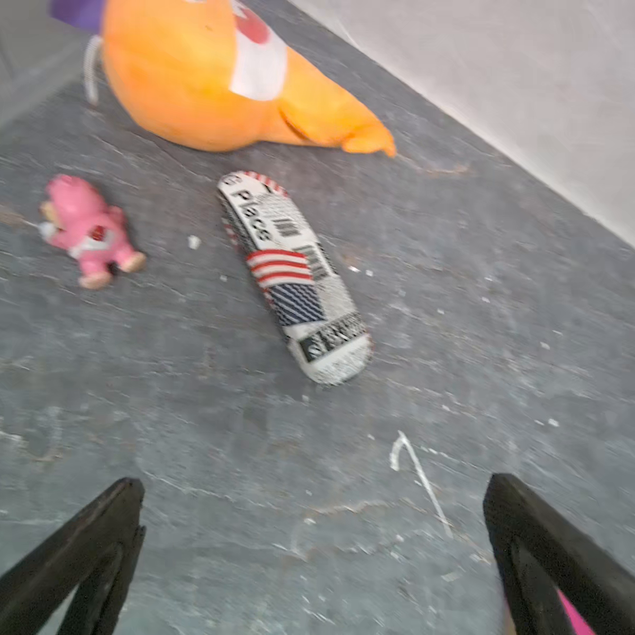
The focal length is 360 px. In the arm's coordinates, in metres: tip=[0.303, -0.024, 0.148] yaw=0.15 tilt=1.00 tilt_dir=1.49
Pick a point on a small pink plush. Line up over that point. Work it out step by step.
Small pink plush: pixel (90, 234)
Spot straight below the gripper: (238, 506)
Offset right in the picture ≈ -0.103 m
Offset up in the picture ≈ 0.131 m
Picture right, in the arm's axes = (cos(yaw), sin(yaw)) = (cos(0.15), sin(0.15)) = (0.989, 0.149)
Picture up, in the arm's axes = (-sin(yaw), cos(yaw)) = (-0.149, 0.989)
Move = offset right × picture right + offset up × picture up = -0.103 × (0.989, 0.149) + 0.131 × (-0.149, 0.989) = (-0.121, 0.114) m
Target = tip + move = (0.303, -0.024) + (-0.121, 0.114) = (0.182, 0.090) m
Distance to move = √((-0.121)² + 0.114²) = 0.166 m
Already lined up (within 0.02 m)? 0.166 ≥ 0.02, so no
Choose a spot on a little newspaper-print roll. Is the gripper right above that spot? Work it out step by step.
Little newspaper-print roll: pixel (292, 275)
Spot straight below the gripper: (238, 506)
Offset right in the picture ≈ 0.017 m
Offset up in the picture ≈ 0.127 m
Picture right, in the arm's axes = (cos(yaw), sin(yaw)) = (cos(0.15), sin(0.15)) = (0.989, 0.149)
Picture up, in the arm's axes = (-sin(yaw), cos(yaw)) = (-0.149, 0.989)
Move = offset right × picture right + offset up × picture up = 0.017 × (0.989, 0.149) + 0.127 × (-0.149, 0.989) = (-0.002, 0.128) m
Target = tip + move = (0.303, -0.024) + (-0.002, 0.128) = (0.301, 0.104) m
Distance to move = √((-0.002)² + 0.128²) = 0.128 m
Lined up (within 0.02 m)? 0.128 ≥ 0.02, so no
